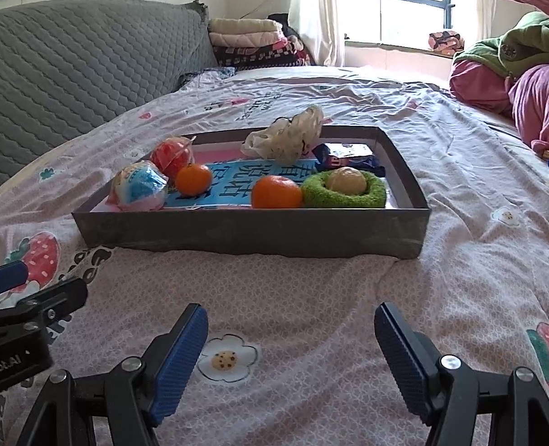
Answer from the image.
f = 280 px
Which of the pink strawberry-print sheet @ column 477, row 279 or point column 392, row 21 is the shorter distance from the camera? pink strawberry-print sheet @ column 477, row 279
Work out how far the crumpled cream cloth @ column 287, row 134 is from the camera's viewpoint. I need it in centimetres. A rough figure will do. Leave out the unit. 30
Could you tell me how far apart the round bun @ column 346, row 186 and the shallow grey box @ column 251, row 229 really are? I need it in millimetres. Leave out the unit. 85
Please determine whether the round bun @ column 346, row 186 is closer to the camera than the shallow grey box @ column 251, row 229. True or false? False.
